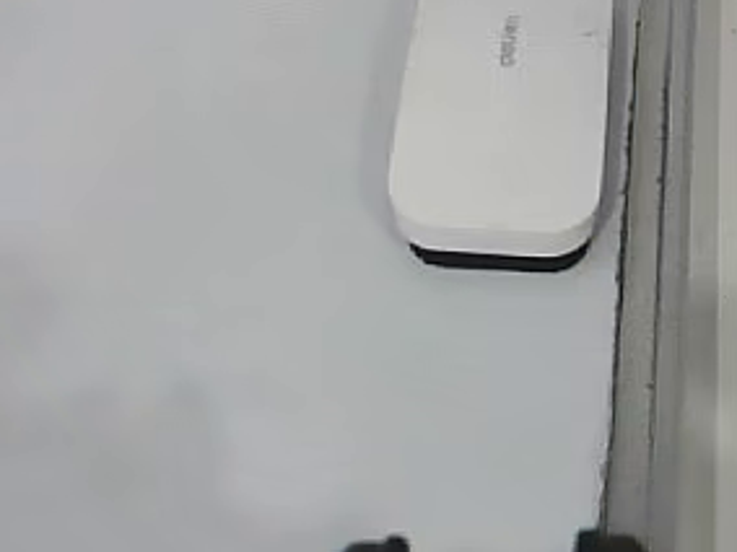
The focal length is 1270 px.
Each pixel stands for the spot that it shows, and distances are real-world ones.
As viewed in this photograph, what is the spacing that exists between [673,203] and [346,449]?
5.15 inches

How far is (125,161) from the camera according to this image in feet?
1.373

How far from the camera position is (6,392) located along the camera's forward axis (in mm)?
366

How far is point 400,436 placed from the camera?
1.130ft

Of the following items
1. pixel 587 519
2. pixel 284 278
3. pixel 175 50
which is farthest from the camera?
pixel 175 50

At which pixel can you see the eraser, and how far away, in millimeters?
(507, 97), 389 millimeters

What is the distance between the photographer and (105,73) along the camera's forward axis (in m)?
0.444

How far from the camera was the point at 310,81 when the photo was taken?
43.5 centimetres

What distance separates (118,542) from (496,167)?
148 millimetres

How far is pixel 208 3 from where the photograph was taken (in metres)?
0.463

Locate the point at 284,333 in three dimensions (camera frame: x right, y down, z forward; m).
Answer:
(-0.024, 0.017, 0.370)

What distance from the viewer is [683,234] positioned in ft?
1.253

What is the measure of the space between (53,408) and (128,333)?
3.0 centimetres

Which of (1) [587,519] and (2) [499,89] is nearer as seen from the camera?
(1) [587,519]

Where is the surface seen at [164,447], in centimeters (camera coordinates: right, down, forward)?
(-5.5, 4.7, 35.0)

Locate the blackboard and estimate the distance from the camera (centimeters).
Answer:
(48,431), 35.7 centimeters

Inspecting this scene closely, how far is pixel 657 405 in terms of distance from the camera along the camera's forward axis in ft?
1.132

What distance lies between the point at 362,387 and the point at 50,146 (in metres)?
0.141

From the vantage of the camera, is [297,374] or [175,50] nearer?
[297,374]
